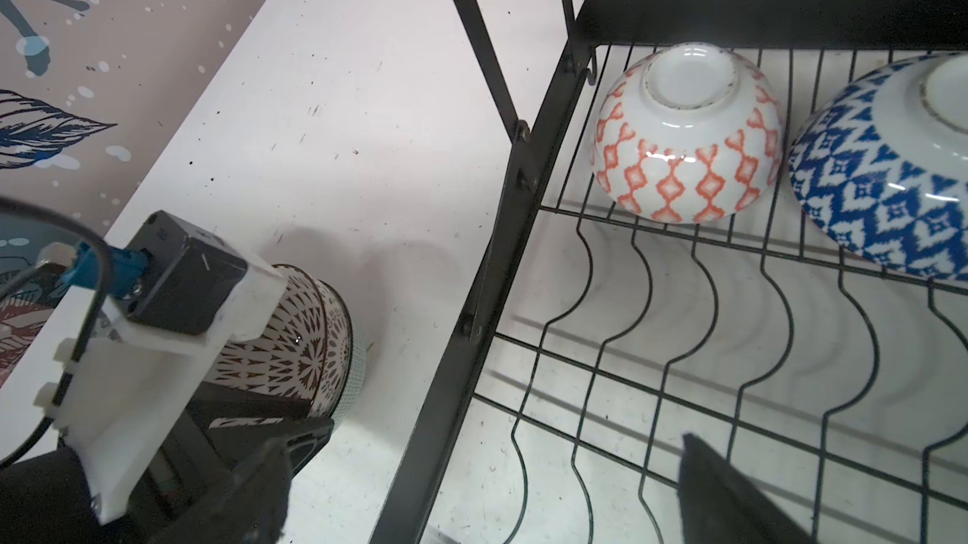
- Straight-line distance, gripper fingertips to the blue-patterned bowl near (928, 163)? Round it.
- Roughly 23 cm
- How far should the end effector advance along its axis to be level with the wavy dividers? Round it.
- Roughly 9 cm
- left/right distance from the fingertips to the orange-patterned bowl near (685, 134)
Round it.
- Right by 11 cm
- Lateral shift needed to align the end effector with the wavy dividers? Round it.
- Right by 13 cm
- Wrist camera view: which way, up or down, to aim the gripper at the orange-patterned bowl near (685, 134)?
- Up
